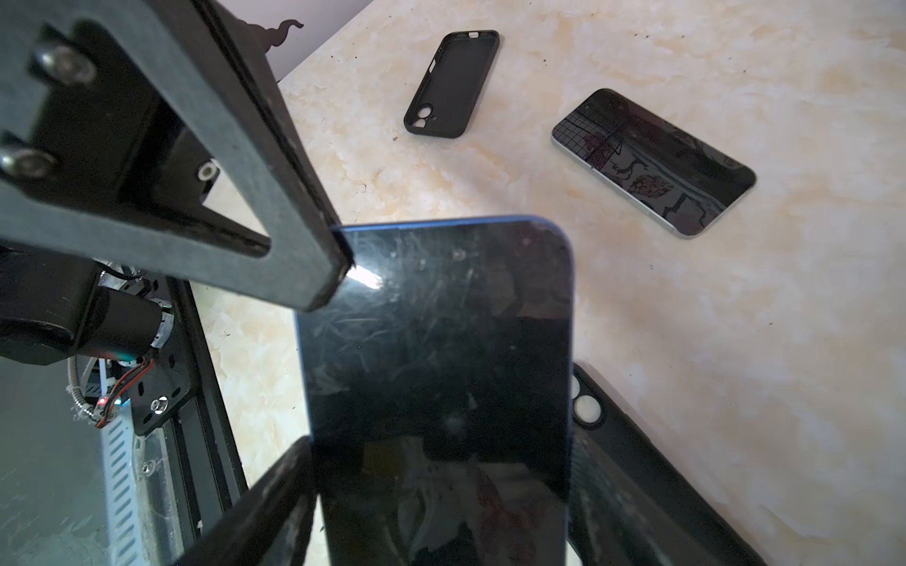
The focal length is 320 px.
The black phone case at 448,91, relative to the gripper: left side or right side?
Right.
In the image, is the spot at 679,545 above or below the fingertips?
Below.
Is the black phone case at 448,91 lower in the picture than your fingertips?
No.
